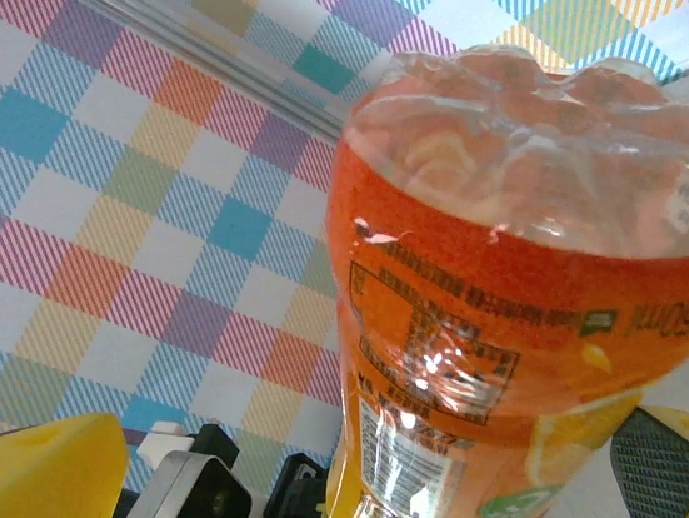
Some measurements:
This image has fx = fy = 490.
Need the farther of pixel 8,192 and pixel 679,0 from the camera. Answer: Pixel 8,192
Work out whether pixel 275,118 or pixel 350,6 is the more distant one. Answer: Pixel 275,118
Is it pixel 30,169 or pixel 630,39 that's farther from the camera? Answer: Pixel 30,169
